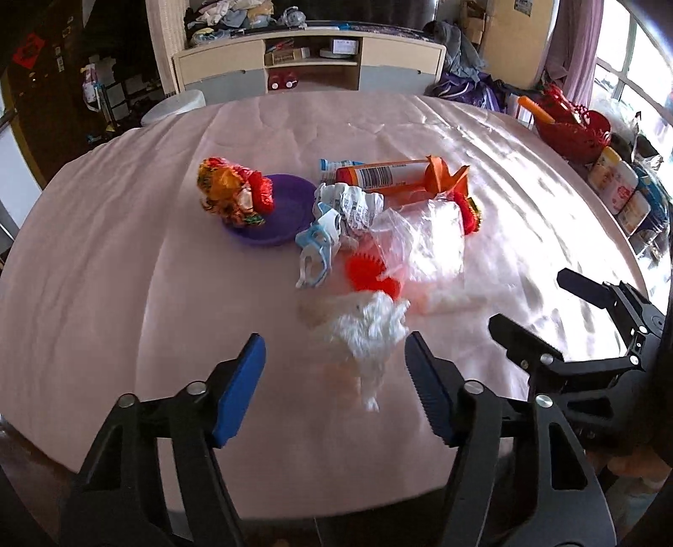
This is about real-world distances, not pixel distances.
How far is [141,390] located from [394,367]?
0.504 ft

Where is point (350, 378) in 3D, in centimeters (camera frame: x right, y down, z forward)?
(0.7, 5.8, 13.1)

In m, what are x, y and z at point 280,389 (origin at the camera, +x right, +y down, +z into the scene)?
(-0.030, 0.062, 0.125)

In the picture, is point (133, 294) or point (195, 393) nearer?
point (195, 393)

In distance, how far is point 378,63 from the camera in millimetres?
1042

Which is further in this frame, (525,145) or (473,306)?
(525,145)

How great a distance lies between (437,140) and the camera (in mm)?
287

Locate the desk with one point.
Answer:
[105,261]

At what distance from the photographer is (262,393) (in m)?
0.12

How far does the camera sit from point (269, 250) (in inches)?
6.90

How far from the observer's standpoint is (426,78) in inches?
43.91

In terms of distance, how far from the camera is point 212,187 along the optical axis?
0.15 metres

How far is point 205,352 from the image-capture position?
5.19 inches

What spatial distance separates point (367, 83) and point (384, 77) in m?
0.10

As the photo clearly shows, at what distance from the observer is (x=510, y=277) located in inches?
6.78

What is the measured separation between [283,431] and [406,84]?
1.60 metres

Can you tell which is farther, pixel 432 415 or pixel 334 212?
pixel 334 212

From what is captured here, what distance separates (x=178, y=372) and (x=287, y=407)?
0.223ft
